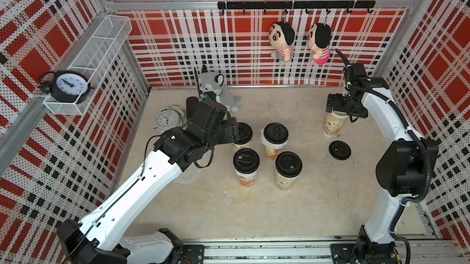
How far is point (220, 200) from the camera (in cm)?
87.5
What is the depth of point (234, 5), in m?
0.901
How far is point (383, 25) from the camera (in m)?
1.012
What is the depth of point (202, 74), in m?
1.000
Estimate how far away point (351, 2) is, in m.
0.901
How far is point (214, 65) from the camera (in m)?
1.192
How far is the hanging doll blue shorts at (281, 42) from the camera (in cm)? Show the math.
Edges: (281, 21), (281, 63)
Real size: about 16.7 cm
Size in pixels = 63 - 21 = 42 px
Focal length: about 240 px
Depth = focal length * real size / size in pixels = 240 * 16.7 / 42 = 95.4 cm
